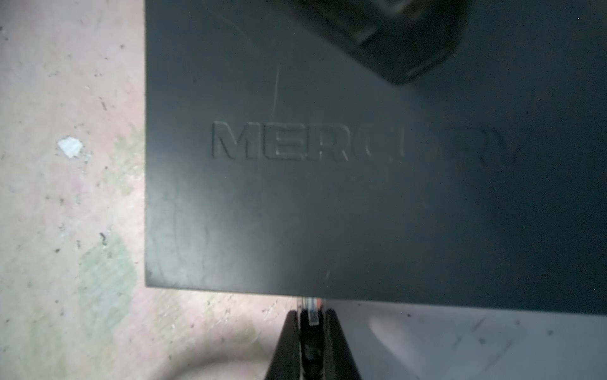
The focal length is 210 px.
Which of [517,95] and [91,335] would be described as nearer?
[517,95]

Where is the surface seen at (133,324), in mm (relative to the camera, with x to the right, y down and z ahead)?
(-87, 58, 106)

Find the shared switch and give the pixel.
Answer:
(328, 197)

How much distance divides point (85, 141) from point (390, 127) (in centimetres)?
13.9

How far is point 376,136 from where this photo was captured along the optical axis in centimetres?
6.9

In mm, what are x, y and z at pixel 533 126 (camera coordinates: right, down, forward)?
(68, -21, 65)

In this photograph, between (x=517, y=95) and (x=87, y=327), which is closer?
(x=517, y=95)

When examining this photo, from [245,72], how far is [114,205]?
0.091 metres

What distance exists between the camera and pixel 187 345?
0.104 meters

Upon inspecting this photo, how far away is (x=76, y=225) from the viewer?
105 millimetres

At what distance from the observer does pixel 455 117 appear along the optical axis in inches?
2.61

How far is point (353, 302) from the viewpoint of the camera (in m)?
0.099

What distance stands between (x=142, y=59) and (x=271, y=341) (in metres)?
0.138

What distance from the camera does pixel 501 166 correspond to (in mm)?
68

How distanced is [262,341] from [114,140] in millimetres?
114

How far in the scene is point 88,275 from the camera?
0.347 ft

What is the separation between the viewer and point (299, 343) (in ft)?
0.252

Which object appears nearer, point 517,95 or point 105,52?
point 517,95
